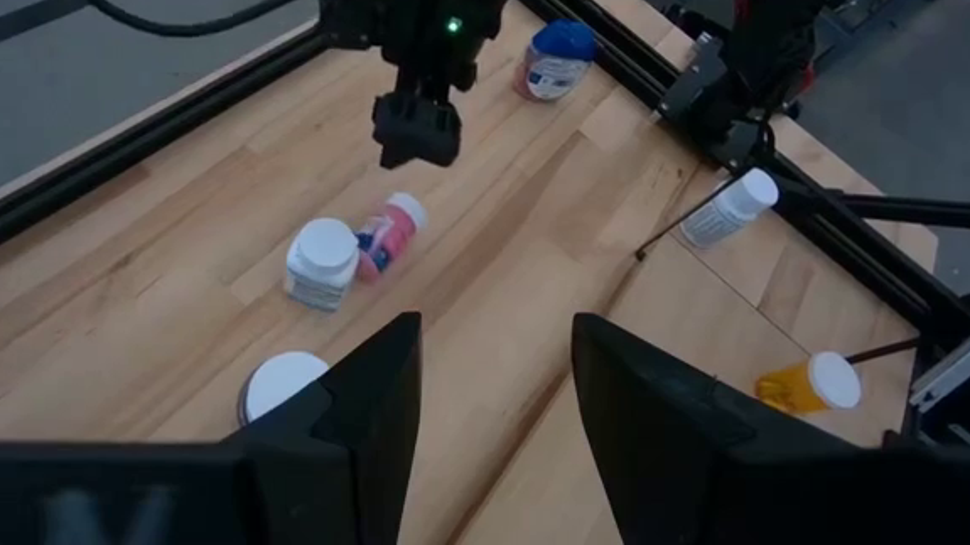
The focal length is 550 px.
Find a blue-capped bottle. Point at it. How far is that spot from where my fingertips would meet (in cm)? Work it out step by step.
Where the fingertips would meet: pixel (503, 342), depth ≈ 11.0 cm
Blue-capped bottle: pixel (562, 48), depth ≈ 57.2 cm
Ahead = object depth - fingertip depth = 57.2 - 11.0 = 46.2 cm
Right of the fingertips ≈ 10.6 cm
Down from the fingertips ≈ -22.8 cm
Total distance = sqrt(ahead^2 + right^2 + down^2) = sqrt(46.2^2 + 10.6^2 + (-22.8)^2) = 52.6 cm
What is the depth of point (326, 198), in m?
0.497
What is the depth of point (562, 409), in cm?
43.0
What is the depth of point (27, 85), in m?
1.377
